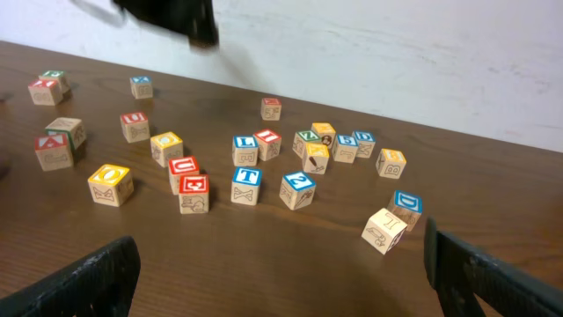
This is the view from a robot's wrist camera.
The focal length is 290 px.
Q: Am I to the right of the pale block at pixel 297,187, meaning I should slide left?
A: no
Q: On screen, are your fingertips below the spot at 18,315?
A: No.
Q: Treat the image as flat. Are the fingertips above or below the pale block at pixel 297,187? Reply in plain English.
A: In the image, the fingertips are below the pale block at pixel 297,187.
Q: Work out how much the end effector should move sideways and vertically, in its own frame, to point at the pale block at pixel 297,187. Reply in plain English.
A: Go 2.0 centimeters right and 9.2 centimeters down.
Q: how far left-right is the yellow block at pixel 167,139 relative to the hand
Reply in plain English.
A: 14.2 centimeters left, roughly.
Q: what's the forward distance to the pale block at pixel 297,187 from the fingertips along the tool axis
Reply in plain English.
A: 20.3 centimeters or so.
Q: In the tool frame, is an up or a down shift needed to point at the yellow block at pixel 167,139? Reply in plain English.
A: You'd move down.
